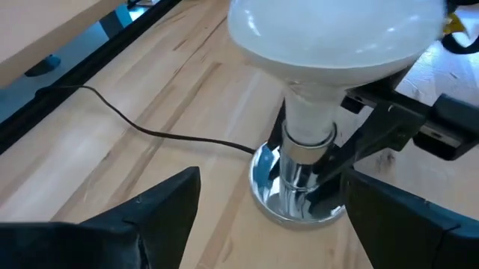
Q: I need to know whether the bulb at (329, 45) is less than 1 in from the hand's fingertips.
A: Nope
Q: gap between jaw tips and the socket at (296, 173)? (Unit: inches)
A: 3.9
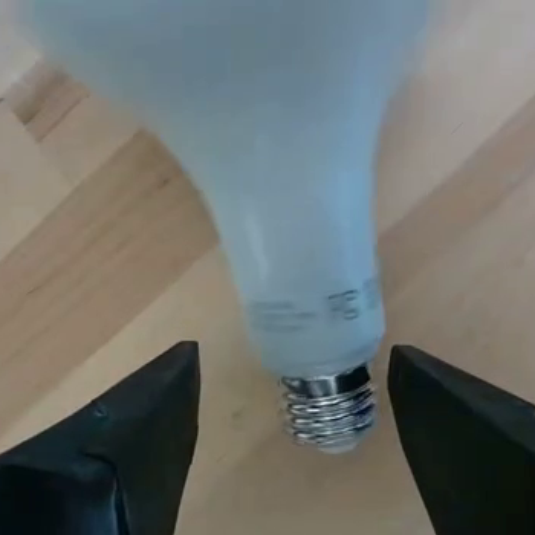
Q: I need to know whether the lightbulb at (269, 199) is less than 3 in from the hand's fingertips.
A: Yep
